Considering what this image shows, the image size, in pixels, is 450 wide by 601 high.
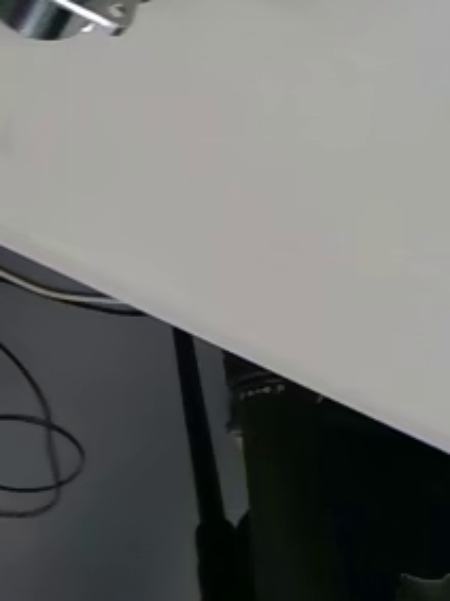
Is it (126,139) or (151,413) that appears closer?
(126,139)

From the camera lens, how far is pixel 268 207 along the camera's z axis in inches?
7.60

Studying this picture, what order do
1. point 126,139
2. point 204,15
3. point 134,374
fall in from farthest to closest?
point 134,374, point 126,139, point 204,15

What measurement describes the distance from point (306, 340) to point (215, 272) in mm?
33

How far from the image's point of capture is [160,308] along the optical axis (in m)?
0.221

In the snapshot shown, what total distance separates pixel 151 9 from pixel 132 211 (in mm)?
53

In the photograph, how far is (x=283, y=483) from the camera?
46.3 cm

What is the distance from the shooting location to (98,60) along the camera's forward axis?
0.554 ft

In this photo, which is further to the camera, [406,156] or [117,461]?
[117,461]

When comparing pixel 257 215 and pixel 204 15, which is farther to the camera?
pixel 257 215

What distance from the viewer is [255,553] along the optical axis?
1.495 feet

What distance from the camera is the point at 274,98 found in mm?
172

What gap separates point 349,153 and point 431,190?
2.0 cm

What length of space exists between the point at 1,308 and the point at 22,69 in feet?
3.903

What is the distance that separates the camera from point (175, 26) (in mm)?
162

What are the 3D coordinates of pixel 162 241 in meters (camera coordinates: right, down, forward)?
(-0.016, -0.015, 0.204)

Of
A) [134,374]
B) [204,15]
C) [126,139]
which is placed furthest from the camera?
[134,374]

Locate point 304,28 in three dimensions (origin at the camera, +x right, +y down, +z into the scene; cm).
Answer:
(1.5, -5.3, 16.0)

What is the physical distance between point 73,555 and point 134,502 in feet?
0.926

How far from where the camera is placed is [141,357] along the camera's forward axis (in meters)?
1.373

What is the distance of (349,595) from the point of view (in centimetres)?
45.9

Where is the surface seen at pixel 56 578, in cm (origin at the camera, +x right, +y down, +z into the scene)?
(-39.1, 63.9, 194.5)
